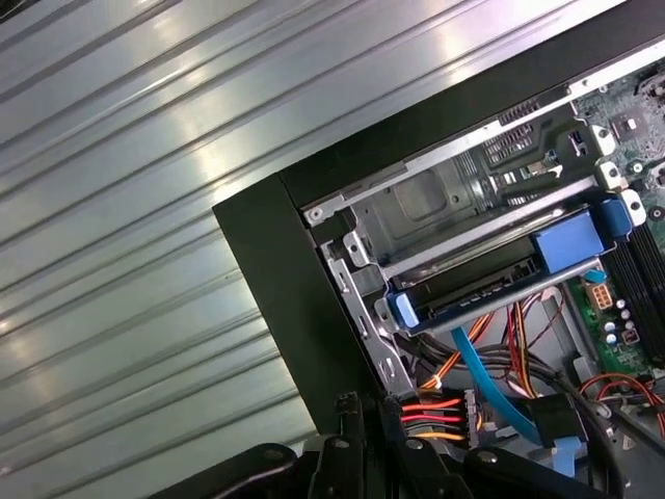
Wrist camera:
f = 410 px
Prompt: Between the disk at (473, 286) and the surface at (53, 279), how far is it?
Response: About 37.6 cm.

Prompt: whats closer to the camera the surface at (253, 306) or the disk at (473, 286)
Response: The disk at (473, 286).

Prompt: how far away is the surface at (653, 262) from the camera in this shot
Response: About 31.3 cm.

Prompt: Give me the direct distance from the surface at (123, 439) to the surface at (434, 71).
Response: About 43.5 cm.

